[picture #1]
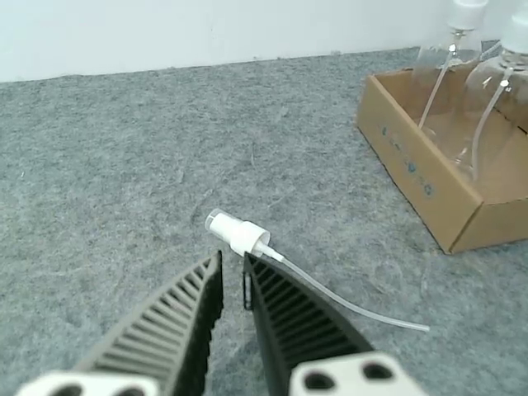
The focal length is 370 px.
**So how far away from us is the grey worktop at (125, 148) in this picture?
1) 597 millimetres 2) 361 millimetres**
2)

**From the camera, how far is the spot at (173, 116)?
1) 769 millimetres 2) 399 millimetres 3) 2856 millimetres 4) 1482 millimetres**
2)

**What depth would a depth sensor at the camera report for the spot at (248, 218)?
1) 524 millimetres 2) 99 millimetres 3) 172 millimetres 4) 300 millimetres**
4)

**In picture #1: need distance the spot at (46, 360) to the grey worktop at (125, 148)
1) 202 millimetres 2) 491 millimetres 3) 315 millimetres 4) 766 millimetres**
1)

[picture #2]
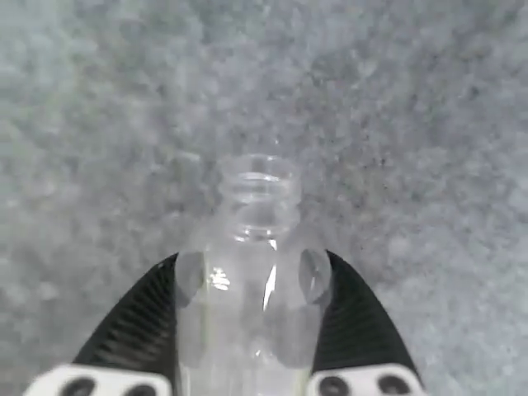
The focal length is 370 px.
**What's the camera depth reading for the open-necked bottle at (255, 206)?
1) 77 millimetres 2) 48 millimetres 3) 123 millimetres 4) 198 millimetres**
3)

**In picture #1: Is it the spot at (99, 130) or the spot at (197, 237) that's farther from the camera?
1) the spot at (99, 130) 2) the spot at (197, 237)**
1)

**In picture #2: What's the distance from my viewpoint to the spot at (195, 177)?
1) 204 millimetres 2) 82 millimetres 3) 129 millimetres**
3)

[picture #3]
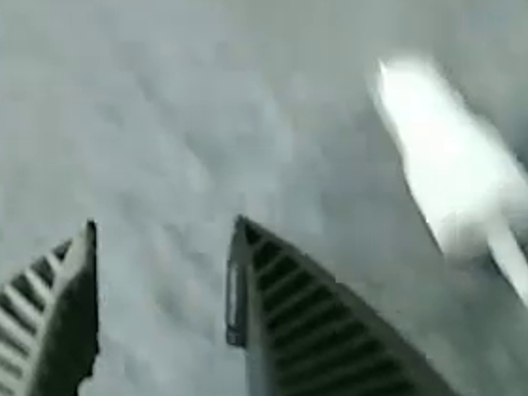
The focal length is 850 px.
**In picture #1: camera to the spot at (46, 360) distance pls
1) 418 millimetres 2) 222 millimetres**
2)

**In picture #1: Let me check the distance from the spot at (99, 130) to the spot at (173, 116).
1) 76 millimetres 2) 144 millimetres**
1)

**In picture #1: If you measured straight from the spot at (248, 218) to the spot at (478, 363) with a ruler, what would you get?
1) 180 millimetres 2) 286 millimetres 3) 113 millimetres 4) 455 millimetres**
1)

